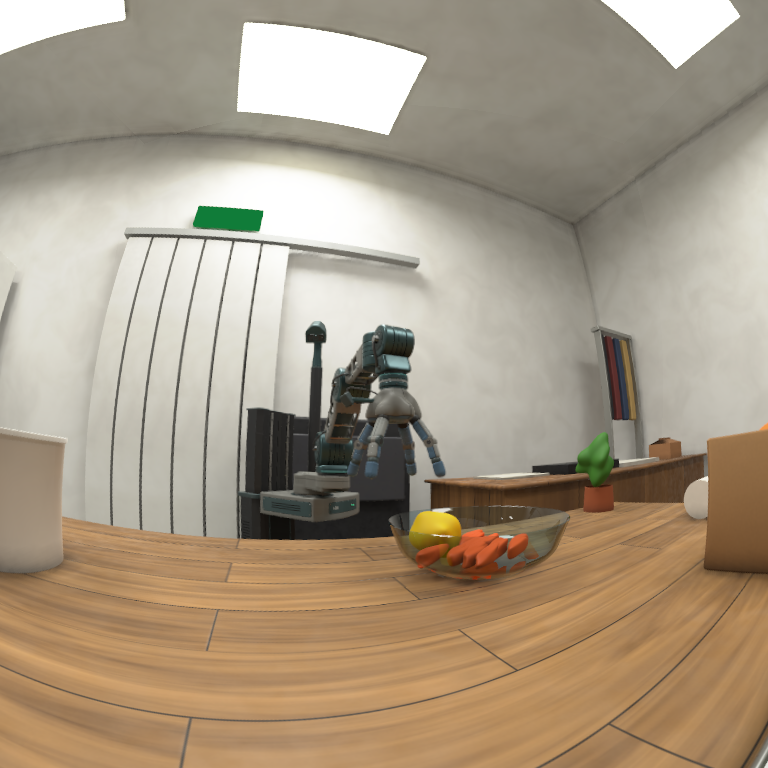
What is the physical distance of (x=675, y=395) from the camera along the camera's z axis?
8.442 ft

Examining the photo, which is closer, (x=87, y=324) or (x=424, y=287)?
(x=87, y=324)

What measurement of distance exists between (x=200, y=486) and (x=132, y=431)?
57.9cm

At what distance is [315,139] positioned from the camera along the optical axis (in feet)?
9.184

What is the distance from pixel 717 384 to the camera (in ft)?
7.002

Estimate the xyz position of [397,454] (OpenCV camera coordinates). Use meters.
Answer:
(0.074, 0.388, 1.929)

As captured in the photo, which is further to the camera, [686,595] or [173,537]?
[173,537]

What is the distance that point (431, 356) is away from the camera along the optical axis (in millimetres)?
2768

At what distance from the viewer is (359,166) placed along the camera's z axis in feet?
9.740

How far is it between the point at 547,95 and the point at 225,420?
3.628 m

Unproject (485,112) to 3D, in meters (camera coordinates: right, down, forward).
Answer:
(0.903, -2.415, 2.428)

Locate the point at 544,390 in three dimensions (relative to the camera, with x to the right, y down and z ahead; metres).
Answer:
(1.501, 0.061, 3.096)

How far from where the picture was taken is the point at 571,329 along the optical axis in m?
3.409

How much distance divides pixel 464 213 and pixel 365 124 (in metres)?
1.322

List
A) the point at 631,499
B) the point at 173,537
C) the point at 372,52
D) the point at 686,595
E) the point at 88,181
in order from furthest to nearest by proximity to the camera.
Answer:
the point at 88,181
the point at 372,52
the point at 631,499
the point at 173,537
the point at 686,595

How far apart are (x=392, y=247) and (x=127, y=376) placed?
90.10 inches

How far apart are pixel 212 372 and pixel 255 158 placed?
2021 mm

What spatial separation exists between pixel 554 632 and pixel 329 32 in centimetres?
322.5

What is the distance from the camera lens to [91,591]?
1.049 feet

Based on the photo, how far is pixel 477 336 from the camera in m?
2.957

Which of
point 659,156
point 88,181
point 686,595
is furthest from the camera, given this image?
point 659,156

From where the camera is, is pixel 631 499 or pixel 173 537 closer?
pixel 173 537

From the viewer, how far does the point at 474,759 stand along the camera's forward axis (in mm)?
138
